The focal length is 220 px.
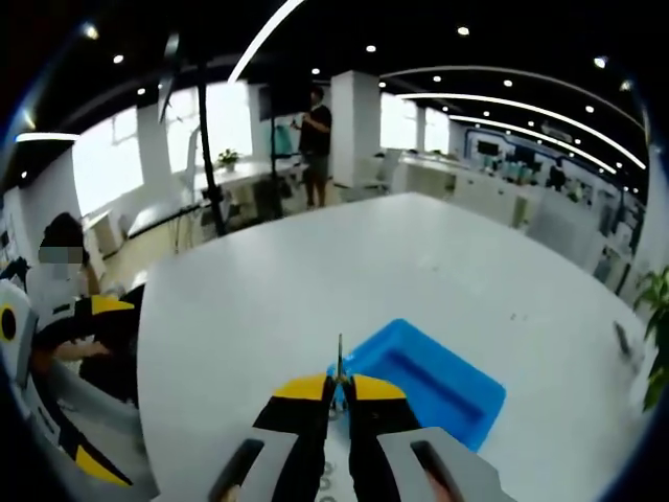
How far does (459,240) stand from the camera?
575 mm

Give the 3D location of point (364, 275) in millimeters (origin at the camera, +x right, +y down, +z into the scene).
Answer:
(53, 17, 433)

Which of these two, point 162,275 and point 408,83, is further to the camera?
point 408,83

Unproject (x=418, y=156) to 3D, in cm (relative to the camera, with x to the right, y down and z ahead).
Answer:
(148.7, -203.0, 350.1)

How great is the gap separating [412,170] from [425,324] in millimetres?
2917

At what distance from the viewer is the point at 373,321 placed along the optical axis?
0.33 m

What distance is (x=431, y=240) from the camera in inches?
22.35

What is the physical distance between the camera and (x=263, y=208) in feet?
7.65

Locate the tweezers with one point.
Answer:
[340,361]

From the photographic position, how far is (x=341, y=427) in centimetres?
19.5

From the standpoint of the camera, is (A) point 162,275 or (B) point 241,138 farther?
(B) point 241,138

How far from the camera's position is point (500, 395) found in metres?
0.16

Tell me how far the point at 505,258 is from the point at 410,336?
0.46 meters

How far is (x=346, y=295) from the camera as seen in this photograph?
15.13 inches

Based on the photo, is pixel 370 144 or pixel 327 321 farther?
pixel 370 144

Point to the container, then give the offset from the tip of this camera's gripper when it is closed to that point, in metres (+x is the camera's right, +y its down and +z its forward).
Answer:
(439, 382), offset (0.123, 0.082, 0.103)

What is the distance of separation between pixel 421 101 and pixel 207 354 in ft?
18.49

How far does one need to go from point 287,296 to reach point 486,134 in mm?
5622

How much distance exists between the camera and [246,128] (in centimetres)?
292.8
